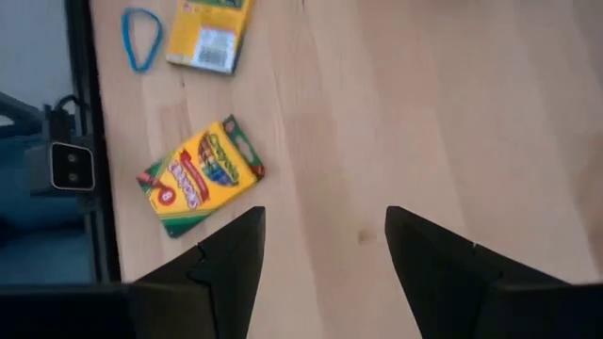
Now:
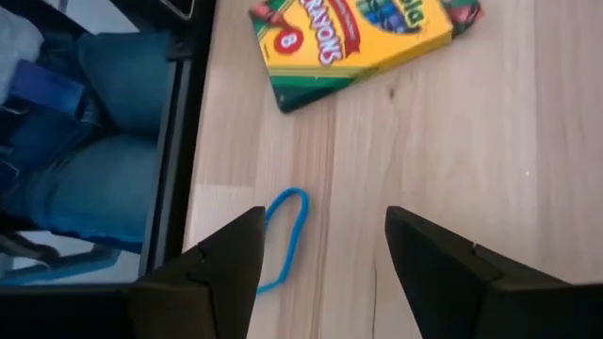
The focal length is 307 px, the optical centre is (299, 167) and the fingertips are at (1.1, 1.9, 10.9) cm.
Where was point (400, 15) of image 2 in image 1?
[227, 175]
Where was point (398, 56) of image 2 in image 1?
[230, 198]
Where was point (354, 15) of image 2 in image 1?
[202, 177]
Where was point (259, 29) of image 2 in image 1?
[146, 190]
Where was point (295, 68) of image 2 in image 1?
[174, 212]
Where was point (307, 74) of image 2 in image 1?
[183, 216]
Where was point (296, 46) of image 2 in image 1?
[172, 199]
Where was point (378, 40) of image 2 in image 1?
[218, 191]
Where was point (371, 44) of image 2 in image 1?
[215, 194]
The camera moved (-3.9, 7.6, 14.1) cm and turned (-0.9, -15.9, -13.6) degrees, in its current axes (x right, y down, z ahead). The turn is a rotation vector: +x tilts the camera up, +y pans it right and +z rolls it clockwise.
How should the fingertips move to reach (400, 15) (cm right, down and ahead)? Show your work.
Match in image 1: (227, 175)
Lens distortion: small
Corrected for the turn = (227, 175) rotated by (0.9, 15.9, 13.6) degrees = (313, 163)
Disparity in y = 163 - 15 = 148 px
Pixels from centre = 163 - 167 = -4 px
Depth = (focal length × move down - pixels from centre × move ahead) / disparity = (307 × 7.6 - (-4) × 14.1) / 148 = (2333.2 - (-56.4)) / 148 = 2389.6 / 148 = 16.1 cm
Right of the camera = (x - centre x) × depth / focal length = (400 - 299) × 16.1 / 307 = 5.3 cm
Down from the camera = (y - centre y) × depth / focal length = (15 - 167) × 16.1 / 307 = -8.0 cm
From the fingertips = (right, down, depth) - fingertips = (5.3, -8.0, 16.1) - (1.1, 1.9, 10.9) = (4.2, -9.9, 5.2) cm
Would closing now pinch that exact spot? no
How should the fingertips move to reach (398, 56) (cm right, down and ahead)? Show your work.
Match in image 1: (230, 198)
Lens distortion: small
Corrected for the turn = (230, 198) rotated by (0.9, 15.9, 13.6) degrees = (311, 186)
Disparity in y = 186 - 56 = 130 px
Pixels from centre = 186 - 167 = 19 px
Depth = (focal length × move down - pixels from centre × move ahead) / disparity = (307 × 7.6 - 19 × 14.1) / 130 = (2333.2 - 267.9) / 130 = 2065.3 / 130 = 15.9 cm
Right of the camera = (x - centre x) × depth / focal length = (398 - 299) × 15.9 / 307 = 5.1 cm
Down from the camera = (y - centre y) × depth / focal length = (56 - 167) × 15.9 / 307 = -5.7 cm
From the fingertips = (right, down, depth) - fingertips = (5.1, -5.7, 15.9) - (1.1, 1.9, 10.9) = (4.0, -7.6, 5.0) cm
Would closing now pinch that exact spot? no
